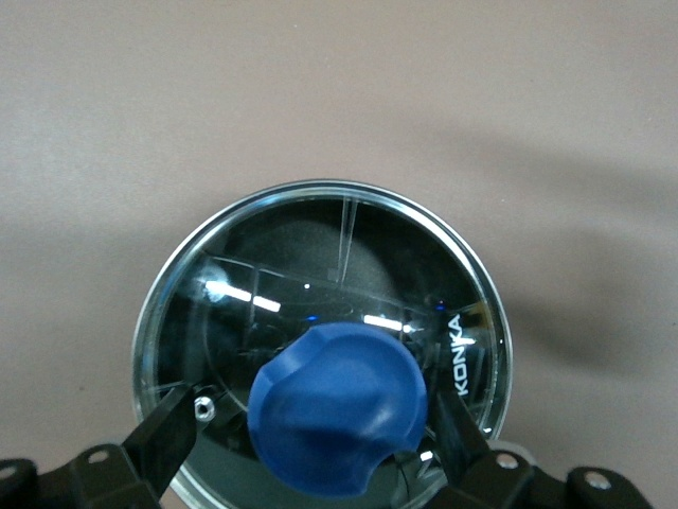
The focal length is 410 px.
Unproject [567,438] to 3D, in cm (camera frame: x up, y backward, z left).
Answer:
(-12.5, -28.3, -15.6)

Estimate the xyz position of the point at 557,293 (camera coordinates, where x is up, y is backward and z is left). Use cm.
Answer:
(-2.3, -28.0, -14.8)

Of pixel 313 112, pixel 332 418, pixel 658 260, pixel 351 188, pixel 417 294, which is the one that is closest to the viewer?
pixel 332 418

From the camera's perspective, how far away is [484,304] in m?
0.185

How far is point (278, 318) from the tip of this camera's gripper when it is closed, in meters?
0.060

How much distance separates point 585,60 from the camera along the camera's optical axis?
27.9cm

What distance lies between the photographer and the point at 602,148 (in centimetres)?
28.1

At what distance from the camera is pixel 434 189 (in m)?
0.272

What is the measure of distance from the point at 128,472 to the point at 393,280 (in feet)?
0.483

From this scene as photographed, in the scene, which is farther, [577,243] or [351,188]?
[577,243]

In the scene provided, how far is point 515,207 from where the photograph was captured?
27.7 centimetres

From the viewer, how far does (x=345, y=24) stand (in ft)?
0.871

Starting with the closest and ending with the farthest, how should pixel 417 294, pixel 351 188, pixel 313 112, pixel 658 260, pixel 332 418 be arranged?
pixel 332 418 → pixel 351 188 → pixel 417 294 → pixel 313 112 → pixel 658 260

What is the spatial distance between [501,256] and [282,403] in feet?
0.651

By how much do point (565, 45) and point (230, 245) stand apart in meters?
0.261

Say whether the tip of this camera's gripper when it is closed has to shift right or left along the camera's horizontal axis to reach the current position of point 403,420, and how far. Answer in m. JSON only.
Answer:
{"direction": "right", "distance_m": 0.031}

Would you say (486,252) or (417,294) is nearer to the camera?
(417,294)

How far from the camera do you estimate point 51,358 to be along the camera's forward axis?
25.4 cm

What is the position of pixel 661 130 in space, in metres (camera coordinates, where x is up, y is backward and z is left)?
(0.090, -0.285, -0.223)

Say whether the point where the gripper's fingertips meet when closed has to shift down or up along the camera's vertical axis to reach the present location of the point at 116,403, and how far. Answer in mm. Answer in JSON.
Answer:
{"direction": "down", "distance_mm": 29}

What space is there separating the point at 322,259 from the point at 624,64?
254 mm

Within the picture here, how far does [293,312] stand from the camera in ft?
0.696

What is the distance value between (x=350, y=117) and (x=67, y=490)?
23.5 cm

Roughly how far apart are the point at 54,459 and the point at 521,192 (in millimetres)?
347

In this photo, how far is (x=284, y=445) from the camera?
132mm

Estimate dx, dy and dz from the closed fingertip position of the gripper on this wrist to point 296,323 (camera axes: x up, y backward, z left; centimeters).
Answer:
(2.9, -4.8, 1.3)
